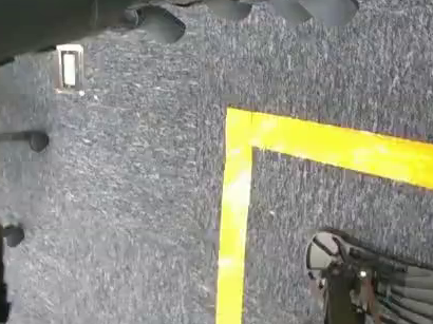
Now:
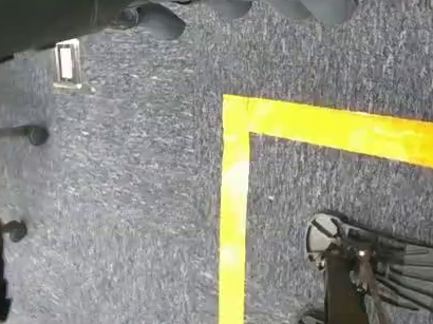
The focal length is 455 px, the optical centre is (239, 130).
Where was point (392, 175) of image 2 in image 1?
[395, 196]
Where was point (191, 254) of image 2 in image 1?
[190, 266]
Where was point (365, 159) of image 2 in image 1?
[368, 179]
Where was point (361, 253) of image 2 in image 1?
[362, 274]
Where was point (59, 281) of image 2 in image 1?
[55, 287]
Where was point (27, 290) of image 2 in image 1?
[22, 295]
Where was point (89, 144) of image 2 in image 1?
[90, 151]
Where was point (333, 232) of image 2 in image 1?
[334, 251]
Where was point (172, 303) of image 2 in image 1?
[169, 314]
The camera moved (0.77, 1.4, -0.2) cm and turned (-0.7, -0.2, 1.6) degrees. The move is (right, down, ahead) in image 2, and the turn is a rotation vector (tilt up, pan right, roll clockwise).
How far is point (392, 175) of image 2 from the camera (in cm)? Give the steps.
Same point in image 1: (395, 196)
Lens distortion: small
Without the rotation = (395, 196) rotated by (0.7, 0.2, -1.6) degrees = (398, 186)
Shift in y = 186 - 175 = 11 px
Pixels from centre = 186 - 130 = 56 px
Depth = (focal length * move down - pixels from centre * move ahead) / shift = (455 * 1.4 - 56 * (-0.2)) / 11 = (637 - (-11.2)) / 11 = 648.2 / 11 = 58.9 cm
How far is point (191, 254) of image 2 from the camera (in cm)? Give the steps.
Same point in image 1: (190, 266)
Lens distortion: small
Without the rotation = (190, 266) rotated by (0.7, 0.2, -1.6) degrees = (196, 261)
Shift in y = 261 - 254 = 7 px, too small to triangulate
Depth by eye ≈ 86.4 cm
